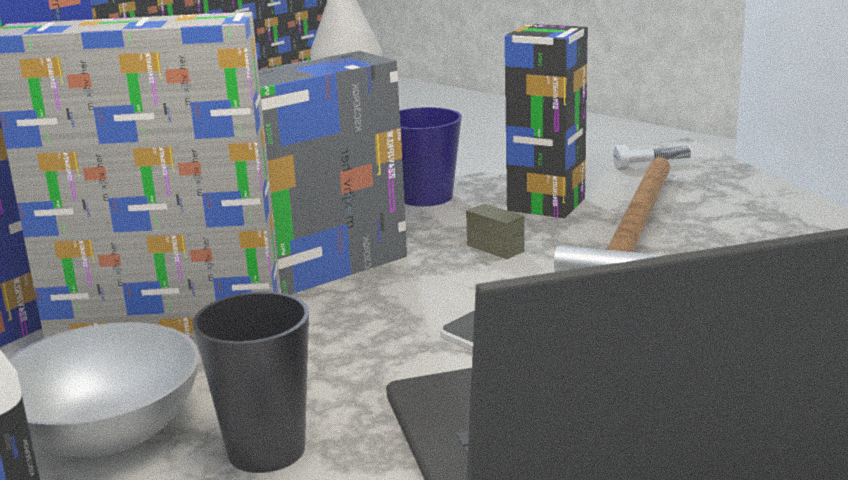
viewer distance to the hammer at (626, 229): 1065 mm.
pixel (118, 352) z-depth: 852 mm.
pixel (389, 358) z-depth: 890 mm.
pixel (105, 444)-to-box at (334, 166) depth gap: 268 mm.
depth of pixel (382, 188): 1044 mm.
closer: pixel (151, 171) or pixel (775, 228): Pixel (151, 171).
depth of pixel (383, 152): 1033 mm.
